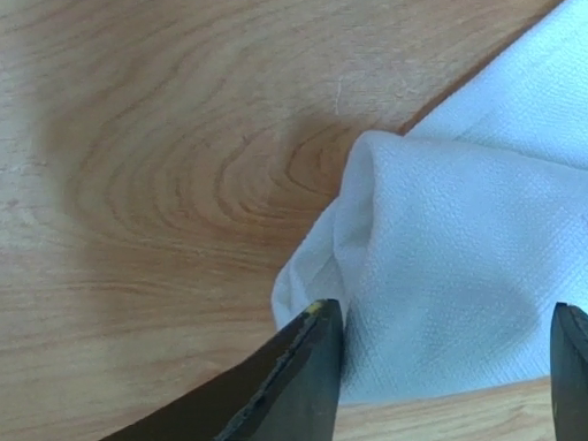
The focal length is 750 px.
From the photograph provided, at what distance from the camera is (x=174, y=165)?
16.8cm

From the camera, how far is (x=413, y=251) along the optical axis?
155 millimetres

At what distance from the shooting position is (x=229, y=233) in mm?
174

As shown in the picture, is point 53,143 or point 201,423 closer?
point 201,423

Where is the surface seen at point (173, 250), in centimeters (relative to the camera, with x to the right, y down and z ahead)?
(-2.5, 0.7, 17.2)

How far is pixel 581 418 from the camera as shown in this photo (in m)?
0.107

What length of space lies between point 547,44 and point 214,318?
104 mm

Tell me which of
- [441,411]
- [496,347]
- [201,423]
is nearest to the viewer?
[201,423]

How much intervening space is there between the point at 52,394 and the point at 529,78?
132 mm

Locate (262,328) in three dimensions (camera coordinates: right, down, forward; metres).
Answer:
(-0.006, 0.025, 0.181)

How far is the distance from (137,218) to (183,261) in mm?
14

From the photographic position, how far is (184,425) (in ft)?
0.298

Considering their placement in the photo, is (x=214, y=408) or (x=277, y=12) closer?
(x=214, y=408)

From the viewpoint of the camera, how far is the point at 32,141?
0.161m

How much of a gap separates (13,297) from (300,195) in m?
0.063

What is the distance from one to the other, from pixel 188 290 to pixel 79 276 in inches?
0.87

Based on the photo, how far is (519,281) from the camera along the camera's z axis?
161 mm

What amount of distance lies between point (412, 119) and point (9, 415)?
10.9cm

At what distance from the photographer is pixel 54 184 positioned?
16.4 cm

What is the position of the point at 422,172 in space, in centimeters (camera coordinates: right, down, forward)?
(2.8, -1.1, 16.0)

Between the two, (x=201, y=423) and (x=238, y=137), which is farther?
(x=238, y=137)

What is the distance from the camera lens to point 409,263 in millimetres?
154

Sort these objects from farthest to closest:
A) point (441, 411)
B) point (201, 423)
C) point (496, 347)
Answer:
point (441, 411) > point (496, 347) > point (201, 423)
